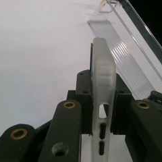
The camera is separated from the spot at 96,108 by 9 cm.
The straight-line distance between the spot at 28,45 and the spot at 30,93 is 8 cm.
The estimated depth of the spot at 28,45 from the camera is 24 cm.
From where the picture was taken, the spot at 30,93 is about 21 cm away.
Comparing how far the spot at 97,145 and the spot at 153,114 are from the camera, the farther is the spot at 97,145.
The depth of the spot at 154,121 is 6 cm.
